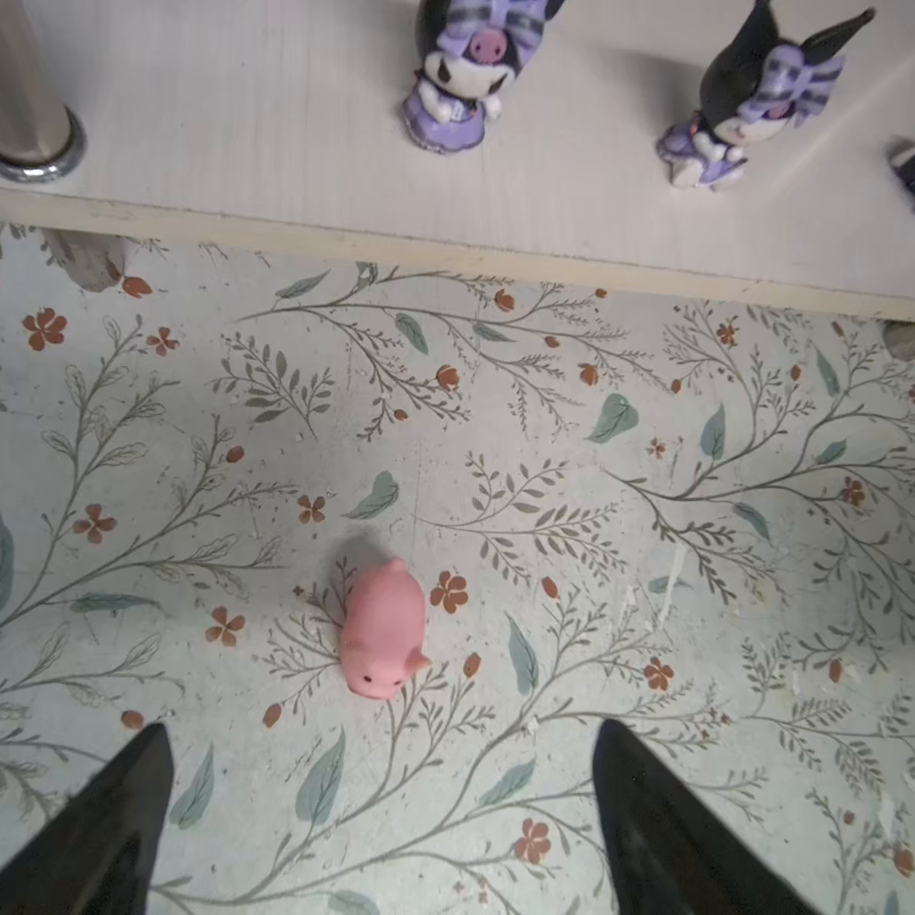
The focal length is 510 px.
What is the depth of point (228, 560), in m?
0.206
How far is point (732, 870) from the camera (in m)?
0.062
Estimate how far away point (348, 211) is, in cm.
18.0
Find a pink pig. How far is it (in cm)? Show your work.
Location: (383, 630)
Edges: (341, 634), (424, 626)
Size in pixels = sqrt((424 - 341)^2 + (634 - 626)^2) = 83 px
Physical size: about 3.1 cm
Distance from the camera = focal length * physical size / size in pixels = 510 * 3.1 / 83 = 19.0 cm
